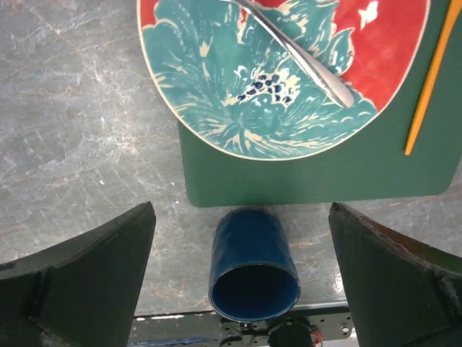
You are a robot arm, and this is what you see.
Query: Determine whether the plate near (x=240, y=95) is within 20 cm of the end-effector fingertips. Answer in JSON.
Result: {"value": true}
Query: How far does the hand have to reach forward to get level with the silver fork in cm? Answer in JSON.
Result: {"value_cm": 14.3}
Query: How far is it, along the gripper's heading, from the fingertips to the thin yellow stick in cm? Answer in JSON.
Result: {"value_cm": 17.5}
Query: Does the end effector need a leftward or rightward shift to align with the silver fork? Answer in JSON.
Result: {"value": "right"}
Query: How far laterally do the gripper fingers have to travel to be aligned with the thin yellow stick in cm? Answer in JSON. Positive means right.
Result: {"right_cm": 17.4}
